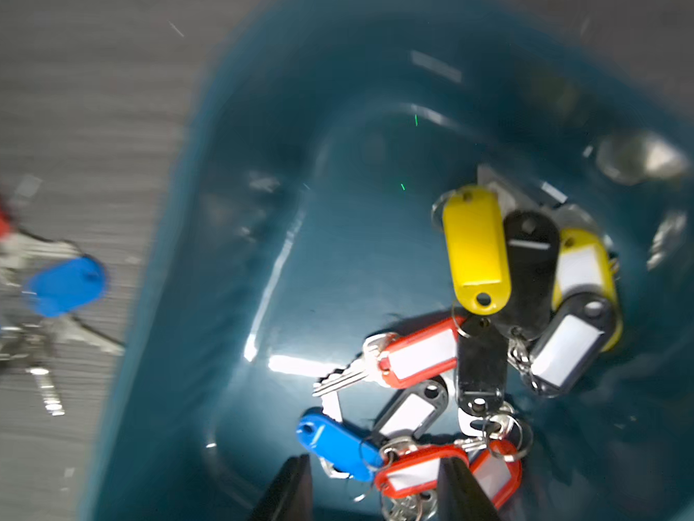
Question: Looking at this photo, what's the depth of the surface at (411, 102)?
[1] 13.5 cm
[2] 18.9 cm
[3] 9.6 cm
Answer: 1

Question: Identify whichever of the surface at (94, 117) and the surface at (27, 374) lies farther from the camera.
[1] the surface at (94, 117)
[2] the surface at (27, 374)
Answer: 2

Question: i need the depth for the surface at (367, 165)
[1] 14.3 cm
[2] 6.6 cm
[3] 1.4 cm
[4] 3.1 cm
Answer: 1

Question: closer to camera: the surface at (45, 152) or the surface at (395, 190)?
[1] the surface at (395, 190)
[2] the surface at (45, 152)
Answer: 1

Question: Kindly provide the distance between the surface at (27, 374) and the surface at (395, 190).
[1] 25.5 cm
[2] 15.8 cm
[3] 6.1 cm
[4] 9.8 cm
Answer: 1

